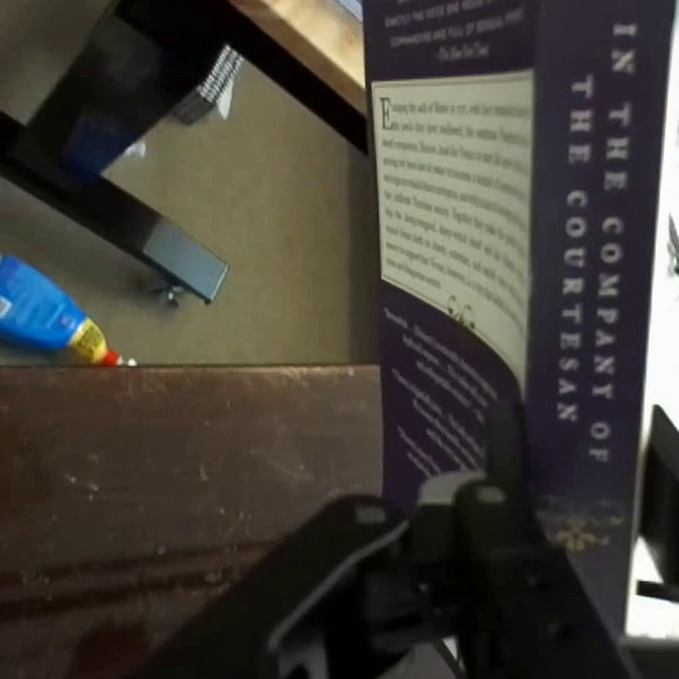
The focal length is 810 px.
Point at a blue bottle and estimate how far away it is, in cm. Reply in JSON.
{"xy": [28, 306], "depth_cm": 116.4}
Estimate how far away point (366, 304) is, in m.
1.605
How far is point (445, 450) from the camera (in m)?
0.194
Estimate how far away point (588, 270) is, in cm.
13.5
